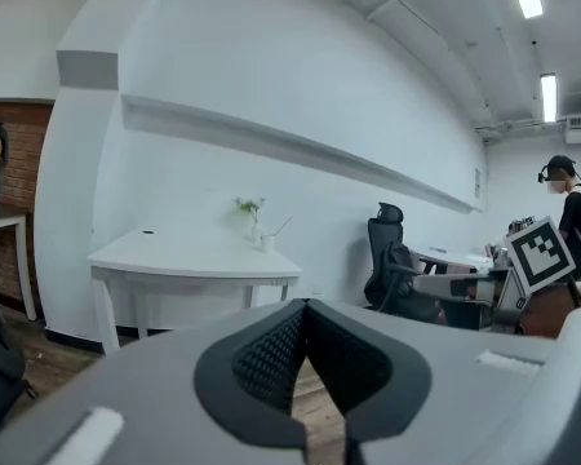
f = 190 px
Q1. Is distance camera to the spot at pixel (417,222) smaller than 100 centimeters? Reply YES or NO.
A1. NO

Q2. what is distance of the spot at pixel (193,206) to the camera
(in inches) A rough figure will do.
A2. The depth is 44 inches.

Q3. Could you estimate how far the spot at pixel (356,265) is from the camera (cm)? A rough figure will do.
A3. Its depth is about 174 centimeters.

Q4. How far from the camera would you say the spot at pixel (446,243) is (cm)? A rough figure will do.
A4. The depth is 250 centimeters.

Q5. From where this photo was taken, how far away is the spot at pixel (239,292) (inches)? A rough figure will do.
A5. Close to 53 inches.

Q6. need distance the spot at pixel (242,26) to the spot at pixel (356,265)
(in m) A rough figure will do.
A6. It comes to 2.10 meters.

